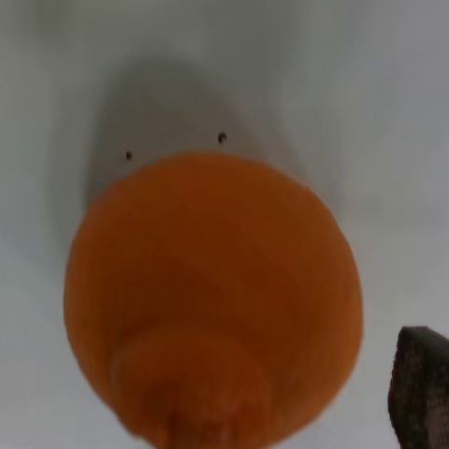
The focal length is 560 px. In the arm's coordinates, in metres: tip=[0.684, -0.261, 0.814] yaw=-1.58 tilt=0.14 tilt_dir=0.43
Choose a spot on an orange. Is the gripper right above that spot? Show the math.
Orange: at (211, 298)
Going straight down, the gripper lands at: (176, 372)
Error right in the picture: about 0.008 m
Error up in the picture: about 0.011 m
Picture right, in the arm's axes = (cos(yaw), sin(yaw)) = (cos(-1.58), sin(-1.58)) = (-0.009, -1.000)
Picture up, in the arm's axes = (-sin(yaw), cos(yaw)) = (1.000, -0.009)
Move = error right * picture right + error up * picture up = 0.008 * (-0.009, -1.000) + 0.011 * (1.000, -0.009) = (0.011, -0.008) m
Goal = tip + move = (0.684, -0.261) + (0.011, -0.008) = (0.695, -0.269) m
Length of the move = sqrt(0.011^2 + (-0.008)^2) = 0.014 m
Lined up (within 0.02 m)? 0.014 < 0.02, so yes
